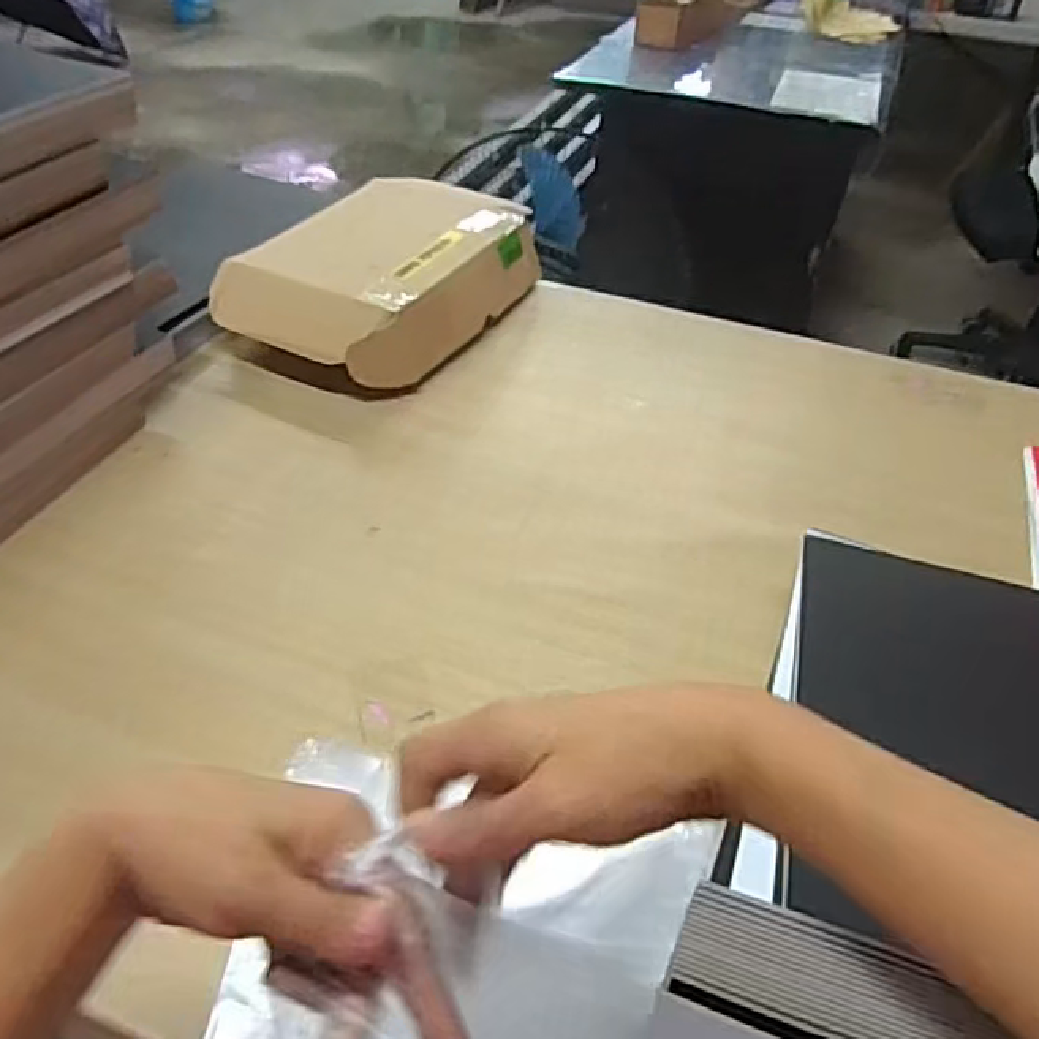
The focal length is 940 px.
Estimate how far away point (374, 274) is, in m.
0.957
